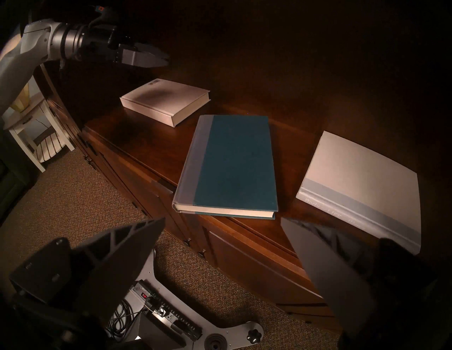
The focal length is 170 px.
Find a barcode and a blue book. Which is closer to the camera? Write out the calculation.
Barcode: pixel (154, 82), depth ≈ 55.0 cm
Blue book: pixel (234, 161), depth ≈ 30.8 cm
Compare the depths: 30.8 < 55.0
Answer: blue book
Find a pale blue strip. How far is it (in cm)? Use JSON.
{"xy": [362, 206], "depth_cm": 25.2}
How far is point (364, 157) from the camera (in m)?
0.317
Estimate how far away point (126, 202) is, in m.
1.186
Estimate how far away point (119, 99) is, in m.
0.541
